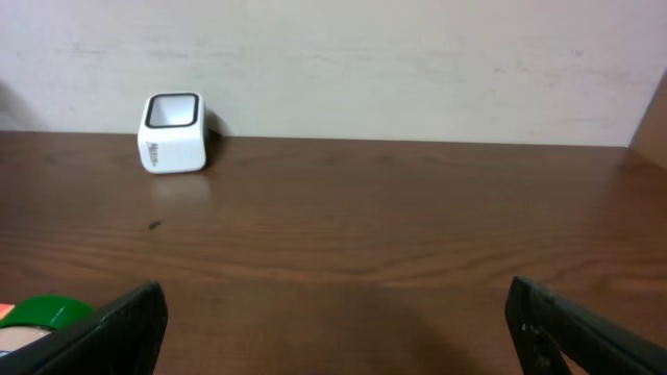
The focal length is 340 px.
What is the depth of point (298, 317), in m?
0.285
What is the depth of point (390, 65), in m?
0.548
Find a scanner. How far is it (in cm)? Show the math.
Location: (172, 132)
Opposite edges: (138, 133), (206, 133)
Size in pixels = 206 - 138 = 68 px
Actual size ≈ 9.0 cm
Depth = focal length · actual size / size in pixels = 340 · 9.0 / 68 = 45.0 cm
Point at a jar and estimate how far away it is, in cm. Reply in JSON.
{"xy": [42, 313], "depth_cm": 20.9}
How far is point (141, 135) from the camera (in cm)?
45.9
